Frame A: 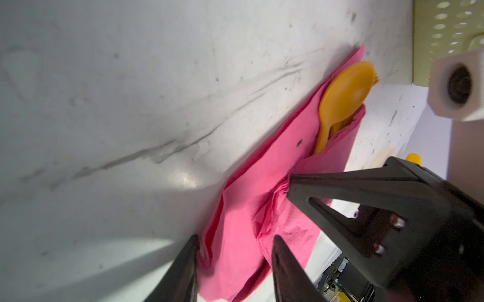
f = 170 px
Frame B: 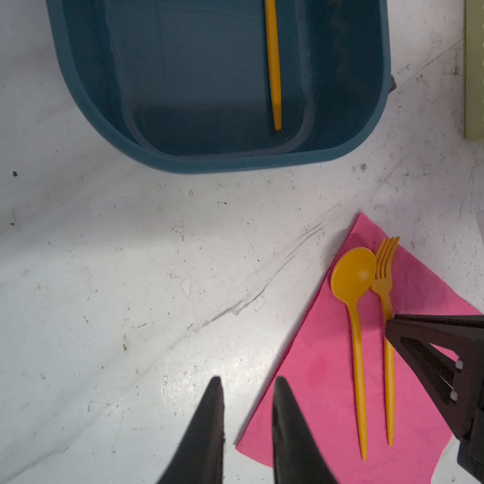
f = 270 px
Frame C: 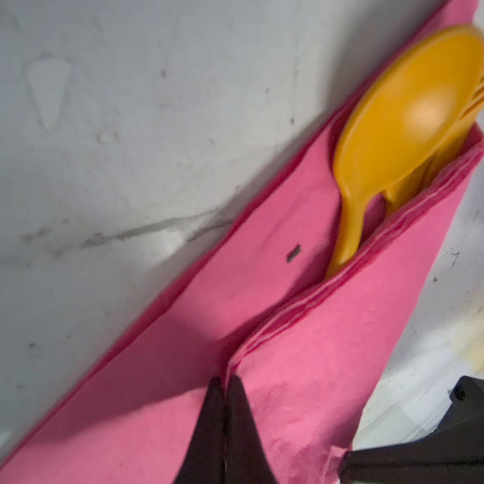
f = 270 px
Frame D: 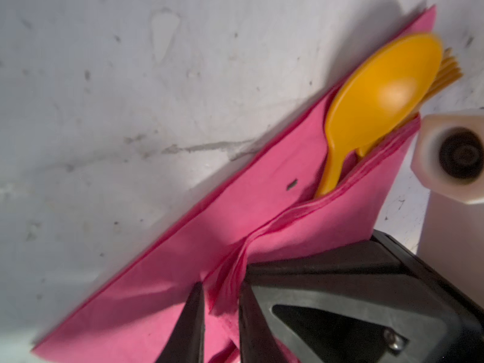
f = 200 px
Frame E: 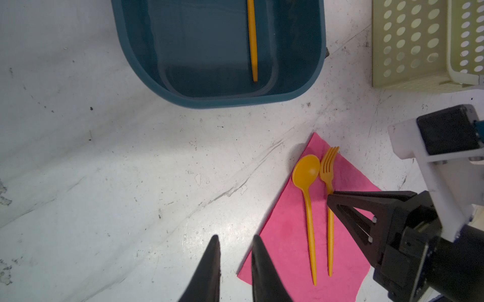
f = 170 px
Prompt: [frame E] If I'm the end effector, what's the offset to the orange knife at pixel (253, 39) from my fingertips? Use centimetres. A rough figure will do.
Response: right by 2 centimetres / up by 10 centimetres / forward by 17 centimetres

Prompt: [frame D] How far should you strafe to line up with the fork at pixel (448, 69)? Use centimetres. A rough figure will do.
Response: right by 10 centimetres

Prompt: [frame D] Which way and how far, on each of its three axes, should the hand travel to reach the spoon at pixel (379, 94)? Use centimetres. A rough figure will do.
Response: right by 6 centimetres / up by 8 centimetres / forward by 2 centimetres

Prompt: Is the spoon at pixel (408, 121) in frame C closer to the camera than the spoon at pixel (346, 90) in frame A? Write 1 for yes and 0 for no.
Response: 1

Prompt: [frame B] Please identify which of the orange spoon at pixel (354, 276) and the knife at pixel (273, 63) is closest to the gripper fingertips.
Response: the orange spoon

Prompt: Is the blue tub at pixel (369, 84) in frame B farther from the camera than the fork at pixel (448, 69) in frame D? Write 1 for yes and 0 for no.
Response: 1

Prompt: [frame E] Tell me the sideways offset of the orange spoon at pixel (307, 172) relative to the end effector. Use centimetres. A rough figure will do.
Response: right by 9 centimetres

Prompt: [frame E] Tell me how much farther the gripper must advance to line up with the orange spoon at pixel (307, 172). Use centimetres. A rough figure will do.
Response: ~12 centimetres

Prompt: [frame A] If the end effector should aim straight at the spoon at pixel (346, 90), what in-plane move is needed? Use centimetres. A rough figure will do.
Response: right by 8 centimetres / up by 7 centimetres

